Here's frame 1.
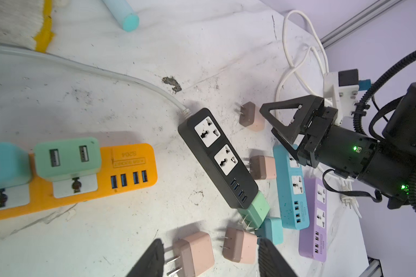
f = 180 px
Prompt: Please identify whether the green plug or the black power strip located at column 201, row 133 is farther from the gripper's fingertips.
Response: green plug

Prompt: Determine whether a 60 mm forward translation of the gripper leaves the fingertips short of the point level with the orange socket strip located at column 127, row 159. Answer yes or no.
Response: Yes.

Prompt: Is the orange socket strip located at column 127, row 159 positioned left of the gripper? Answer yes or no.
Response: Yes.

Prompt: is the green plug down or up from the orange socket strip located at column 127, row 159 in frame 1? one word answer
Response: down

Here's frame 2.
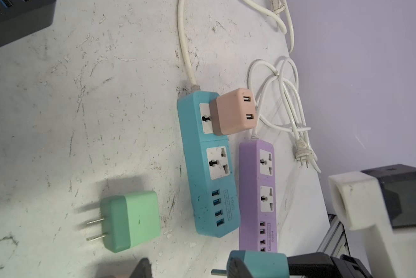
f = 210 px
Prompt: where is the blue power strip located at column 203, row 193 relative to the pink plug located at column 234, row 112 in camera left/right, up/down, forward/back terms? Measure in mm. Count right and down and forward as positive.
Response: [-31, 83, 15]

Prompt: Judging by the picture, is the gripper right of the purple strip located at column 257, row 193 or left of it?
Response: left

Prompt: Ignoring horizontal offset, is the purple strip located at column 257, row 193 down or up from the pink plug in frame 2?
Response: down

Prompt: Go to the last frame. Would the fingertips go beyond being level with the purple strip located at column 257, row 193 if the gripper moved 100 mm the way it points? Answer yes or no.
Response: No.

